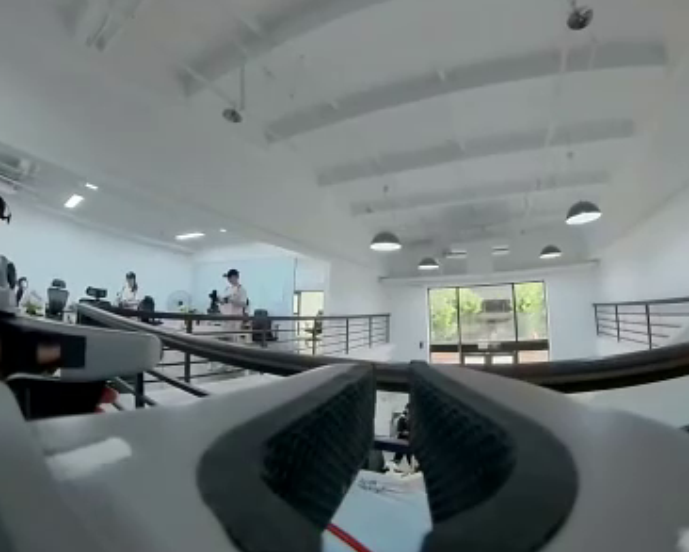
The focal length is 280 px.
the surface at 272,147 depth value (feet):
13
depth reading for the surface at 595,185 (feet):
12
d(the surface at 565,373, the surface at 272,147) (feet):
14
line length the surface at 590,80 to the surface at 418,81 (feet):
7
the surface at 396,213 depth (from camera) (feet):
19
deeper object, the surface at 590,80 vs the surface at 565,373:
surface at 590,80
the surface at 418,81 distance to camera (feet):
9
